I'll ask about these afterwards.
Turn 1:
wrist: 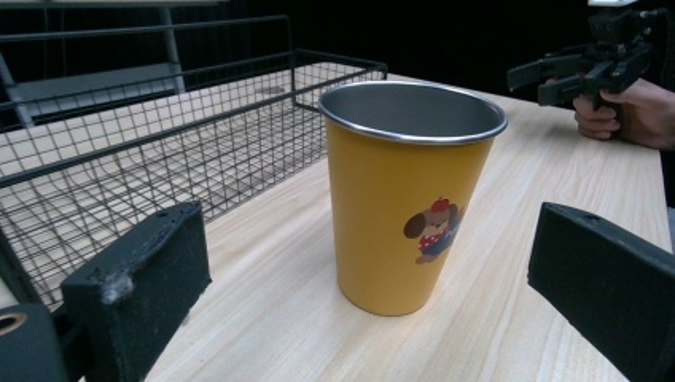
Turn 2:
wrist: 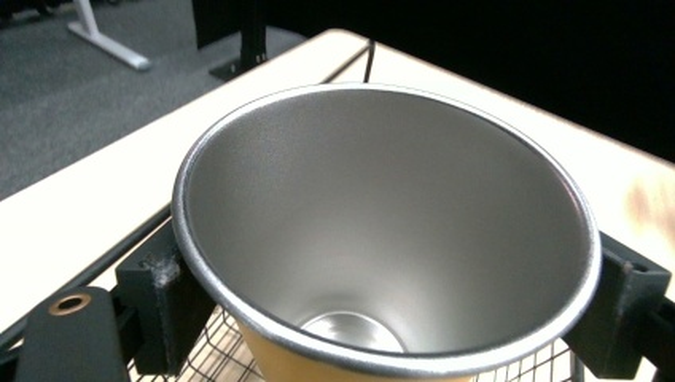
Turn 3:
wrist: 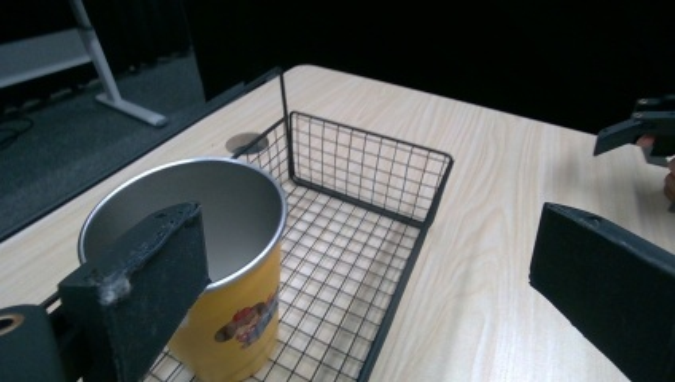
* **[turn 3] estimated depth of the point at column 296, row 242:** 29.2cm.
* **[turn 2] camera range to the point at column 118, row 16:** 179.4cm.
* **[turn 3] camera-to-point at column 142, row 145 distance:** 152.3cm.
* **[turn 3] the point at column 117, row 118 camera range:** 170.0cm.
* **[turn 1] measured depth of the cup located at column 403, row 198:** 14.3cm.
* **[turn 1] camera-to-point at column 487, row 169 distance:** 35.4cm.
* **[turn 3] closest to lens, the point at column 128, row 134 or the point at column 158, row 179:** The point at column 158, row 179.
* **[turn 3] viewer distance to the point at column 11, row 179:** 133.8cm.
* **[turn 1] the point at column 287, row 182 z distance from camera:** 32.1cm.
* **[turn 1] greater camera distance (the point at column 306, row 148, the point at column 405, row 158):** The point at column 306, row 148.
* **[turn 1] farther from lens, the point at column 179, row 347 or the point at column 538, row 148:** The point at column 538, row 148.
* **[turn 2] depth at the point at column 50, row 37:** 155.6cm.
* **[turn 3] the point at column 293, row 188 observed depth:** 34.6cm.
